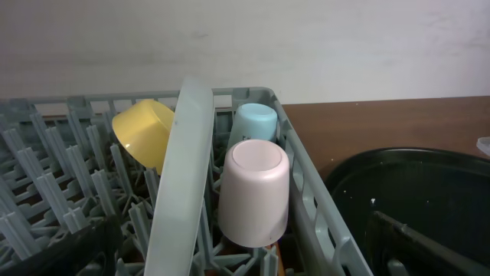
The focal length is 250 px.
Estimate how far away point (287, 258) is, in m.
0.259
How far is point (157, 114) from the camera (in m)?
0.301
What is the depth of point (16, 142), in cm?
36.8
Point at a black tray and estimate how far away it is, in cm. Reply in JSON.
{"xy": [424, 185], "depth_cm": 35.7}
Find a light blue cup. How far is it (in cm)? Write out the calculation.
Pixel: (256, 117)
Opposite edges: (233, 126), (276, 126)
Apparent span = 276 − 233 = 43 px
Real span ≈ 5.9 cm
Distance = focal length × real span ÷ apparent span = 250 × 5.9 ÷ 43 = 34.3 cm
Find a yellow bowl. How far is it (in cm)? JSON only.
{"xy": [142, 125], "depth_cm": 29.1}
